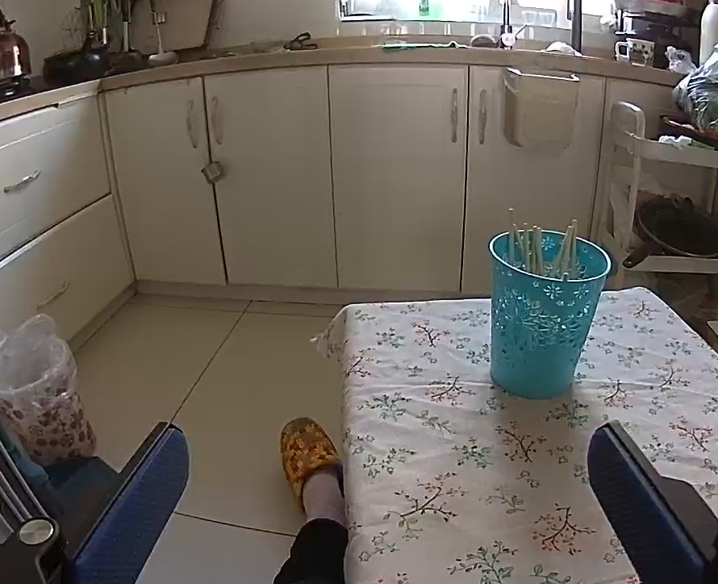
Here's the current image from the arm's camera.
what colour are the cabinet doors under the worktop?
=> The cabinet doors are off-white.
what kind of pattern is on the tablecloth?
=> It has a print of small branches with leaves and blossoms.
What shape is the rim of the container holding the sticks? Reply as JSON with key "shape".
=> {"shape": "round"}
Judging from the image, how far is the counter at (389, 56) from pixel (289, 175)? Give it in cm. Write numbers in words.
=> forty-four centimetres
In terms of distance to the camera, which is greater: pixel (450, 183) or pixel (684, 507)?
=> pixel (450, 183)
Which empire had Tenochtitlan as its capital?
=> The Aztec Empire
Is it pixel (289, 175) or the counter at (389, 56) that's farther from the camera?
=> pixel (289, 175)
